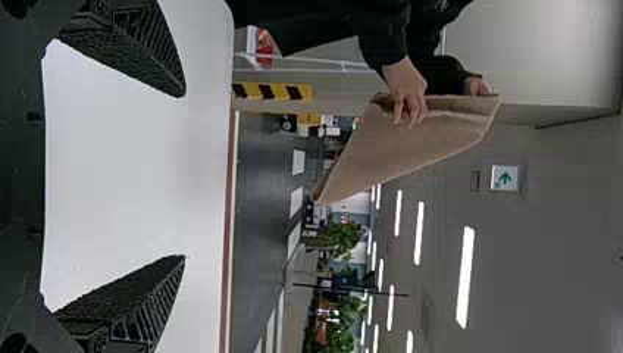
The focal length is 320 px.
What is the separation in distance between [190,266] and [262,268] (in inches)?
166.76

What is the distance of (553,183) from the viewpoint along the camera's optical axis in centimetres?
249.9

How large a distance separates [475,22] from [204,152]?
2095 millimetres

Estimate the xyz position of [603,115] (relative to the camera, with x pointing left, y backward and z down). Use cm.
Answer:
(-188.5, -203.7, -38.6)

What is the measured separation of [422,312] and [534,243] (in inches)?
141.33

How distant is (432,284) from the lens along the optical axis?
5391mm

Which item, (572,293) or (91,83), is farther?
(572,293)

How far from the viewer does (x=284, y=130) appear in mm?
5487

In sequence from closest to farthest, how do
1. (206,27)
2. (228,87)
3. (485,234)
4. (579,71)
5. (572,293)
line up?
(206,27) < (228,87) < (579,71) < (572,293) < (485,234)

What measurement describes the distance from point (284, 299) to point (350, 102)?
5143 millimetres

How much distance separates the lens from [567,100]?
193.7 cm

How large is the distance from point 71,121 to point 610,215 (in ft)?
8.768

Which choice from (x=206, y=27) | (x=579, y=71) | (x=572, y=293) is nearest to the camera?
(x=206, y=27)

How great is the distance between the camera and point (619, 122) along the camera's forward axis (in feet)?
6.305

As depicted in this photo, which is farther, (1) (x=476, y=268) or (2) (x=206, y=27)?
(1) (x=476, y=268)

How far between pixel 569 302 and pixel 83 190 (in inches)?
116.94

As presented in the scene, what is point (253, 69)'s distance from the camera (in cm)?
208.1

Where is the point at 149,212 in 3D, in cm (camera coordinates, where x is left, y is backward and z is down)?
(19.8, -38.6, 4.5)

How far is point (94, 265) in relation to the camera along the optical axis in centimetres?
30.3

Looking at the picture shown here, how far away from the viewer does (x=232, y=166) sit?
3.037m

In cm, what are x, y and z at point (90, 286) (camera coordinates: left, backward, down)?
(21.1, -30.0, 10.6)

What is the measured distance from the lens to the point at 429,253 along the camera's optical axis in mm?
5695

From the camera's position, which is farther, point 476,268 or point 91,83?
point 476,268
